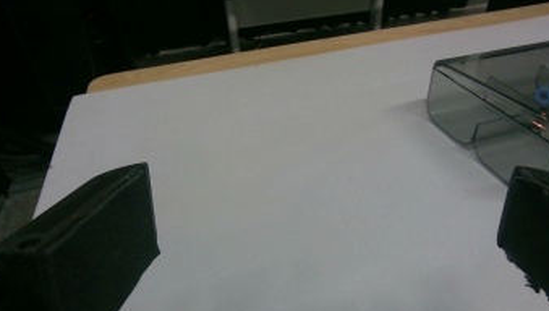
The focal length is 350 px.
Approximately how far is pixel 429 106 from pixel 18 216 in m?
1.357

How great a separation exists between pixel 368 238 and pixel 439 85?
0.149 meters

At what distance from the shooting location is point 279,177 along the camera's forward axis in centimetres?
25.6

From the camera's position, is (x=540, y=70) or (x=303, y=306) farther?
(x=540, y=70)

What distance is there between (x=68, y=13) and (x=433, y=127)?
1.311m

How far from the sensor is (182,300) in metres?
0.184

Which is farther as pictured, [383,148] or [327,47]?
[327,47]

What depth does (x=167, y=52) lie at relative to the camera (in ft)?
7.020

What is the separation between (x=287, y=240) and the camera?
21.0 centimetres

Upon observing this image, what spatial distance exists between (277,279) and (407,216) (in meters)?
0.091

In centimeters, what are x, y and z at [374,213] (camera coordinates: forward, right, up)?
(22.1, 6.4, -3.7)

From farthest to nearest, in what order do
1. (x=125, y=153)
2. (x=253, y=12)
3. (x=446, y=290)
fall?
(x=253, y=12)
(x=125, y=153)
(x=446, y=290)

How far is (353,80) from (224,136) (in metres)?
0.157

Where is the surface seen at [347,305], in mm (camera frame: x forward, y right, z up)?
(174, 37, -76)

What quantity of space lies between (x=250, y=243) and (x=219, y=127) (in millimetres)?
136

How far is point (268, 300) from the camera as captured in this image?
0.590 feet

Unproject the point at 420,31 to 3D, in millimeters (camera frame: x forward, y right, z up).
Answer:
(530, 224, 190)

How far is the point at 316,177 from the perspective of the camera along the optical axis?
25.3cm

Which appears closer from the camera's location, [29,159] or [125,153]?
[125,153]

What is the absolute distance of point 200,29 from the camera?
2120mm

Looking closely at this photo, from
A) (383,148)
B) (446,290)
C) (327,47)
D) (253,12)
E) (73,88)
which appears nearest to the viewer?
(446,290)

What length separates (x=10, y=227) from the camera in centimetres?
116.4

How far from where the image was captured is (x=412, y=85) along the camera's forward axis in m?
0.353
